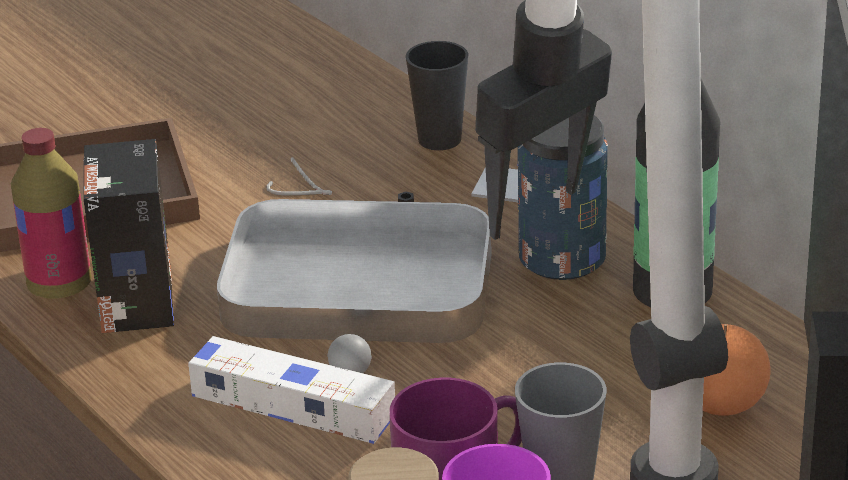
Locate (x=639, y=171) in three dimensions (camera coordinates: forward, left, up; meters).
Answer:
(2.026, -0.198, 0.063)

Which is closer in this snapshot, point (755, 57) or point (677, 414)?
point (677, 414)

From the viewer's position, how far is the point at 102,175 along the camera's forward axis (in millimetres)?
2033

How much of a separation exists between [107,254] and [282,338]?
0.593ft

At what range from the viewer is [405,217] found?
220.1cm

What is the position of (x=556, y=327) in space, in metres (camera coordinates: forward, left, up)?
(2.066, -0.124, -0.082)

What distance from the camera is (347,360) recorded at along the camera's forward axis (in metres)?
1.99

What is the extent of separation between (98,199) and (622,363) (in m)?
0.50

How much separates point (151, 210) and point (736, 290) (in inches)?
22.09

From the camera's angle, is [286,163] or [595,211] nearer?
[595,211]

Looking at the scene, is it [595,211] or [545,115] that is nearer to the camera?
[545,115]

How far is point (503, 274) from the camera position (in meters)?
2.14

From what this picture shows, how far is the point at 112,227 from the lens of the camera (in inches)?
79.55

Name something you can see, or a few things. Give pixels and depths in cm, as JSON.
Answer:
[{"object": "cup", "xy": [438, 92], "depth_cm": 230.1}, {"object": "tray", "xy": [356, 271], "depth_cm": 215.2}]

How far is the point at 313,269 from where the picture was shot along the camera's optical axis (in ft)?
7.08

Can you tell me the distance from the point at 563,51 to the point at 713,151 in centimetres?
21.7

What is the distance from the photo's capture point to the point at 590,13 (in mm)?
2392

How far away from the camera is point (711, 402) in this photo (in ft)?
6.27
